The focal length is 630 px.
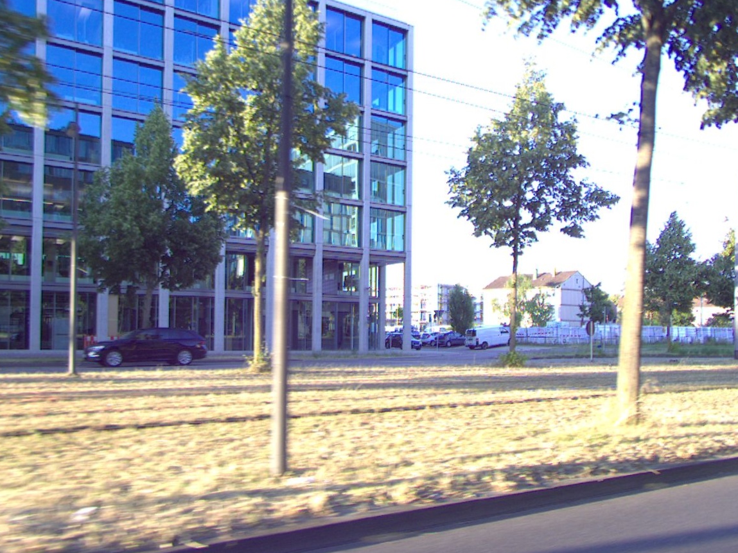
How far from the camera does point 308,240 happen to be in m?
45.4

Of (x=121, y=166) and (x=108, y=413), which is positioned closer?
(x=108, y=413)

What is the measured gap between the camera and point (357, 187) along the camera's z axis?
48270 mm

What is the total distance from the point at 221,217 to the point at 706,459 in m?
24.4

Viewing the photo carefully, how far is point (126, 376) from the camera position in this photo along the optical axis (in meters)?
14.0

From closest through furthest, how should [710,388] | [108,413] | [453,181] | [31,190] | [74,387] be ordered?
[108,413]
[74,387]
[710,388]
[453,181]
[31,190]

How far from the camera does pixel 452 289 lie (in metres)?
72.8

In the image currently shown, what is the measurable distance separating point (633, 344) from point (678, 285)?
4488 centimetres

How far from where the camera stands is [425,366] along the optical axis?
19.0 m

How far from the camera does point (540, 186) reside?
80.8 ft

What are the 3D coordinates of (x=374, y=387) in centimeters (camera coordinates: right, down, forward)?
(9, 209, 1233)

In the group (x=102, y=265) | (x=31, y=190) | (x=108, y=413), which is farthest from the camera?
(x=31, y=190)

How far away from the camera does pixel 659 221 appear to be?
5121 cm

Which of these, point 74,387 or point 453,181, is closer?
point 74,387

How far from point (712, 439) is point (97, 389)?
9595mm

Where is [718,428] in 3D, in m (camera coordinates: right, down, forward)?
(4.10, 1.74, 7.74)

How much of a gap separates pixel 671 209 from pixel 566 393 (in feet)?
143

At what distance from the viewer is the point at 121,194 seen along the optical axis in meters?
25.3

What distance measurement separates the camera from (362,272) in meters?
47.9

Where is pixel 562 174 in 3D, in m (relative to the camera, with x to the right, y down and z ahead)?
(7.03, -3.54, 24.06)

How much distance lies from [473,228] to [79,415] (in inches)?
645

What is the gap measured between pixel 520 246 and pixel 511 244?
0.38 meters

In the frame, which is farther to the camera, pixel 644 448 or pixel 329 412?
pixel 329 412
